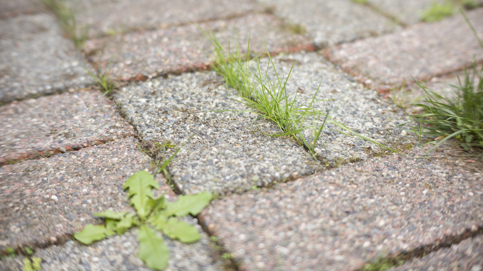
the depth at the green grass clump at 272,95? Answer in centimetres. Round it. Write numbers in words.
Thirty-two centimetres.
Which would the camera see as farther away: the paving stone at 187,46 or the grass tuft at 454,110?
The paving stone.
What is the longest dimension of the paving stone at 187,46? Answer in centimetres. Round it. Write numbers in words.
Nineteen centimetres.
